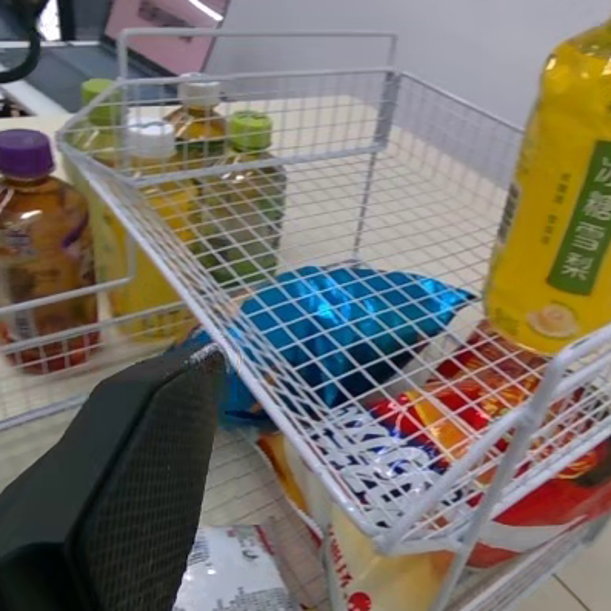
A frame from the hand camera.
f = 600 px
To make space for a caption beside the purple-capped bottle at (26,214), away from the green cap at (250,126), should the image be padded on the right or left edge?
left
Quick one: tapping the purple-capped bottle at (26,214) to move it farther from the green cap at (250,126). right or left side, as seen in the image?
right
